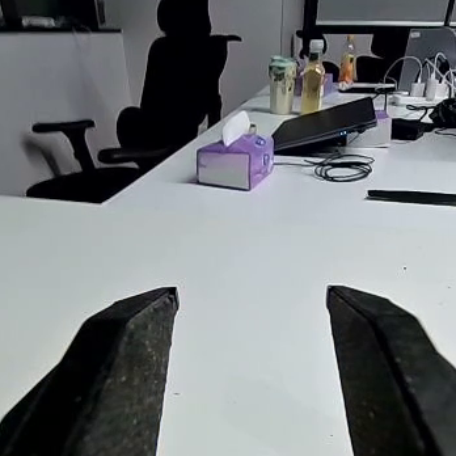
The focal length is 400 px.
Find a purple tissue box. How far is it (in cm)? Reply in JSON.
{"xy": [237, 167], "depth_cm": 61.0}
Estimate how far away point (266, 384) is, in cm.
27.4
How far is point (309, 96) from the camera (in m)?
1.098
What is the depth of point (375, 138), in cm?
82.9
